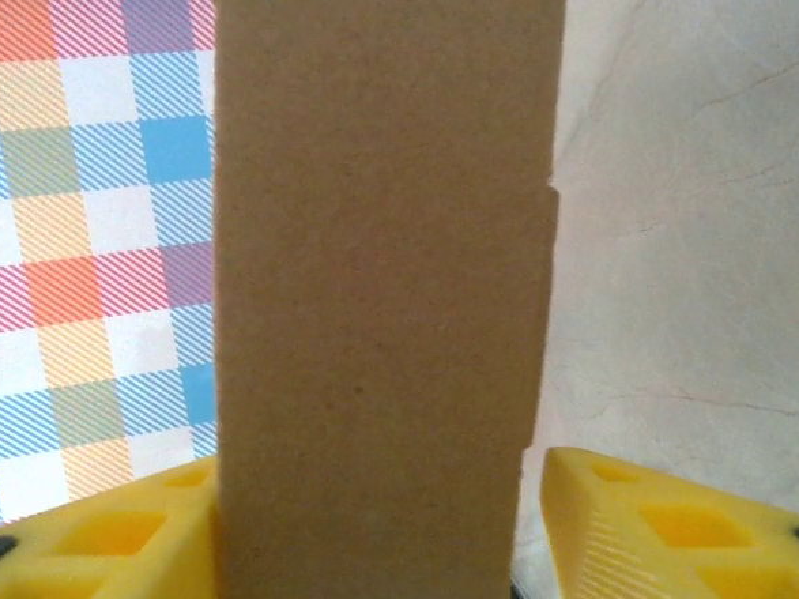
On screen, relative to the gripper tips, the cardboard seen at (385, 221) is higher.
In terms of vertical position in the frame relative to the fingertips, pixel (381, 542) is further down.
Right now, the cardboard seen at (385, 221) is 4.9cm from the gripper tips.
